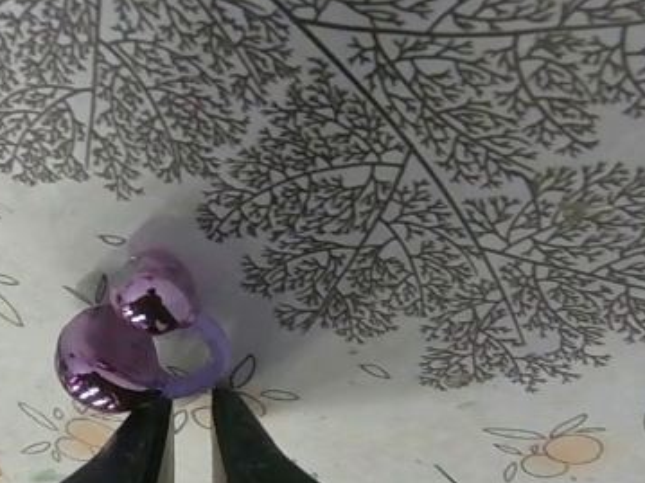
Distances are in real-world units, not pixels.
est. distance the point at <484, 360> to the point at <182, 413>: 6 cm
est. distance the point at <173, 320> to the point at <193, 218>: 2 cm
est. distance the point at <629, 162> to the point at <437, 178>: 2 cm
